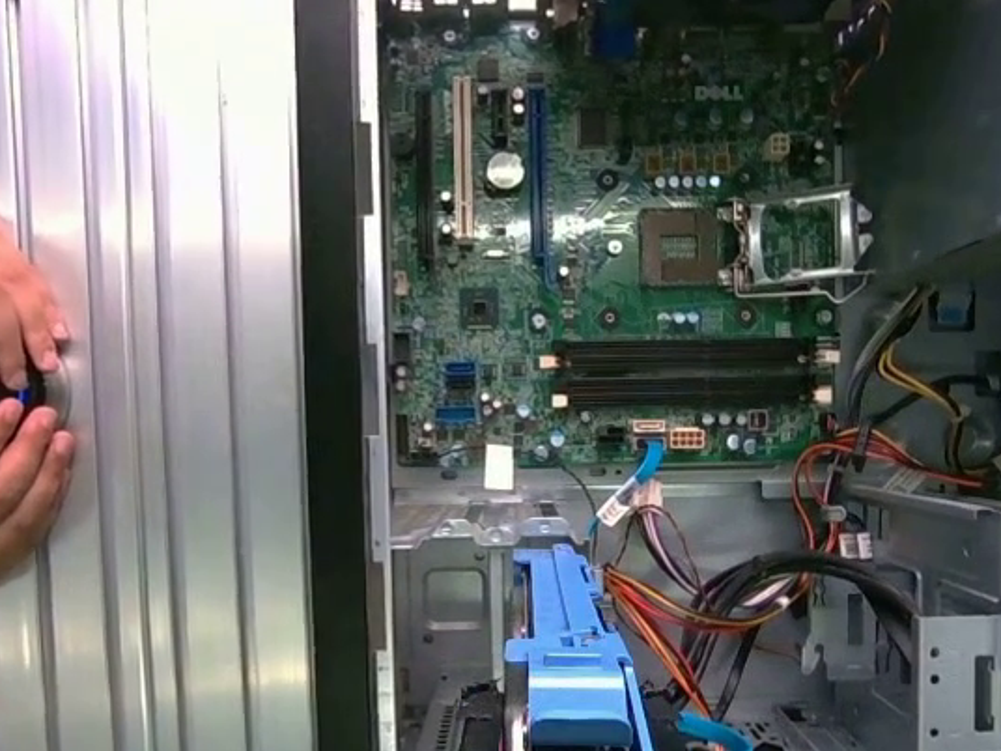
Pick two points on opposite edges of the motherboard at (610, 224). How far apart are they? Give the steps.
Physical span ≈ 22.7 cm
Opposite edges: (610, 43), (610, 462)
Span in pixels = 462 − 43 = 419 px
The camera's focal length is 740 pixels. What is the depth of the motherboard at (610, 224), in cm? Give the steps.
Distance from the camera = focal length × physical span ÷ span in pixels = 740 × 22.7 ÷ 419 = 40.1 cm
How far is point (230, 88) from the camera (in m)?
0.42
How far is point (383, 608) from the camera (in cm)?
26.1
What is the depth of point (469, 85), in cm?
38.7
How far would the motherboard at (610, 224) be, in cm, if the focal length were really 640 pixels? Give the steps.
Distance from the camera = focal length × physical span ÷ span in pixels = 640 × 22.7 ÷ 419 = 34.7 cm
